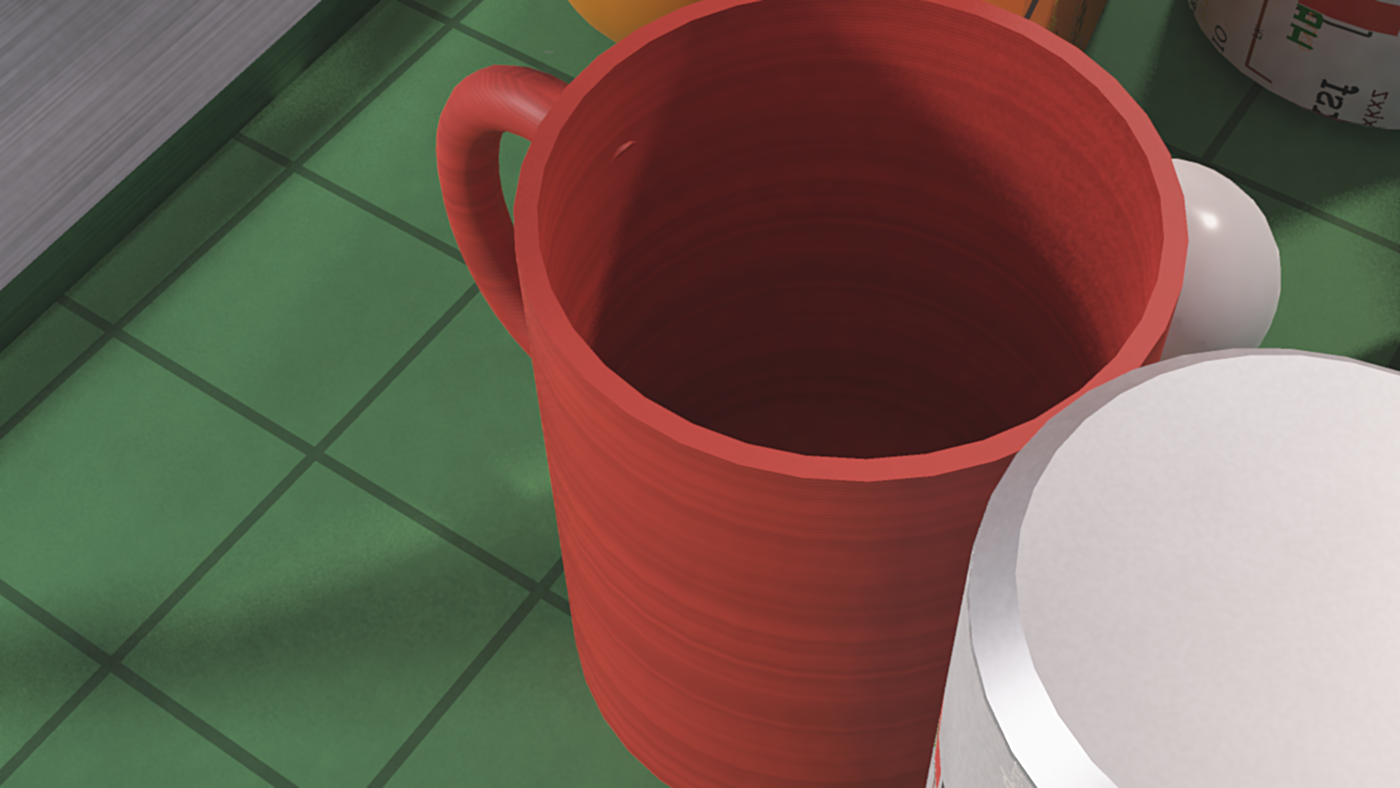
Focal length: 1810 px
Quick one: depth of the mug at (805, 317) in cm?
30.9
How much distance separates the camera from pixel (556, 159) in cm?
23.8
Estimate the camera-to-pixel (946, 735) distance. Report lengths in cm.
19.3
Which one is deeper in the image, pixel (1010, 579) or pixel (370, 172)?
pixel (370, 172)
